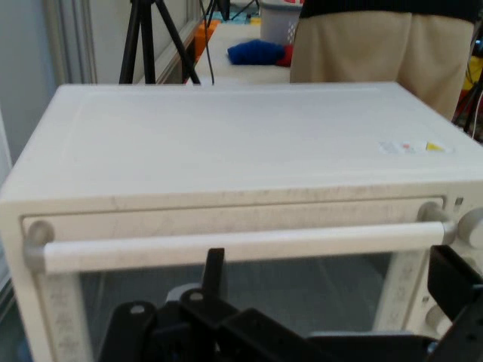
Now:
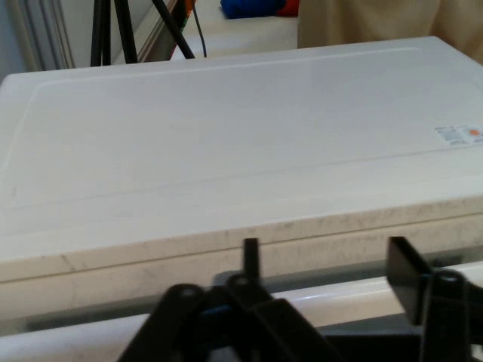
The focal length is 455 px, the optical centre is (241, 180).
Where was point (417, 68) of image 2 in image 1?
[376, 103]
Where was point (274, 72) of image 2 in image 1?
[266, 99]
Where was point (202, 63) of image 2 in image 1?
[211, 88]
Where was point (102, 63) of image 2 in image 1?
[128, 86]
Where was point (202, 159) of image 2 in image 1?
[208, 150]
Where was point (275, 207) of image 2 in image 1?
[258, 181]
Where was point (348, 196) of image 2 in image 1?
[309, 178]
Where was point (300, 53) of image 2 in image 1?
[289, 87]
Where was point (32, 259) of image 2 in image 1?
[92, 198]
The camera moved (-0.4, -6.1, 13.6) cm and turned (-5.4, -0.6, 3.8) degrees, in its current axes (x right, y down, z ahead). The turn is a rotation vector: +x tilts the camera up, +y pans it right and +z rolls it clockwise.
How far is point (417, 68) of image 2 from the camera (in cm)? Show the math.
Match in image 1: (376, 103)
Lens distortion: small
Corrected for the turn = (376, 103) rotated by (5.4, 0.6, -3.8) degrees = (377, 48)
Shift in x = 377 − 417 = -40 px
Pixels from centre = 377 − 241 = 136 px
Depth = (focal length × move right − pixels from centre × move ahead) / shift = (455 × (-0.4) − 136 × 13.6) / (-40) = (-182 − 1849.6) / (-40) = -2031.6 / (-40) = 50.8 cm
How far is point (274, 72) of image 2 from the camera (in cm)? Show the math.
Match in image 1: (266, 99)
Lens distortion: small
Corrected for the turn = (266, 99) rotated by (5.4, 0.6, -3.8) degrees = (264, 52)
Shift in y = 52 − 72 = -20 px
Pixels from centre = 52 − 180 = -128 px
Depth = (focal length × move down − pixels from centre × move ahead) / shift = (455 × (-6.1) − (-128) × 13.6) / (-20) = (-2775.5 − (-1740.8)) / (-20) = -1034.7 / (-20) = 51.7 cm
